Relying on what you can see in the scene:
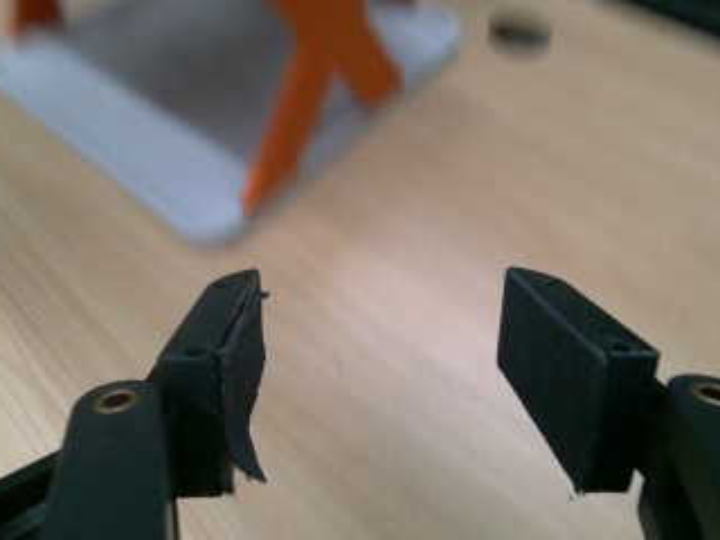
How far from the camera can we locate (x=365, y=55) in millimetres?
265

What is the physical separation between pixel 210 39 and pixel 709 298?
0.352 m

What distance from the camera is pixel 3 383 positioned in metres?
0.217

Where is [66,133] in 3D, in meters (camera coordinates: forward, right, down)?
(0.291, -0.180, -0.084)

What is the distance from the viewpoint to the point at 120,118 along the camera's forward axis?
29.9 centimetres

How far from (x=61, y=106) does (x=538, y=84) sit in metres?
0.320

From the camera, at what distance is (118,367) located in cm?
22.5

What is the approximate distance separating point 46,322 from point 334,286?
14.4 centimetres

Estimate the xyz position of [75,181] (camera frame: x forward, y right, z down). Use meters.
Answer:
(0.282, -0.169, -0.053)

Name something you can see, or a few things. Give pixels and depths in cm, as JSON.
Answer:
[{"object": "orange post", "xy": [309, 91], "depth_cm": 23.9}]

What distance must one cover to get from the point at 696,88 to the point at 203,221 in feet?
1.146

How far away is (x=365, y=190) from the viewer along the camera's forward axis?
28.9cm

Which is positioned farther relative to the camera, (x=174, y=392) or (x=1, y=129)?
(x=1, y=129)

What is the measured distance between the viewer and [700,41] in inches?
15.06

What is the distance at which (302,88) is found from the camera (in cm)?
23.4

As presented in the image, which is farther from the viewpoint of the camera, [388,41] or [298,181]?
[388,41]

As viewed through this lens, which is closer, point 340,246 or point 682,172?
point 340,246

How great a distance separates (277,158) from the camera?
25.1 cm
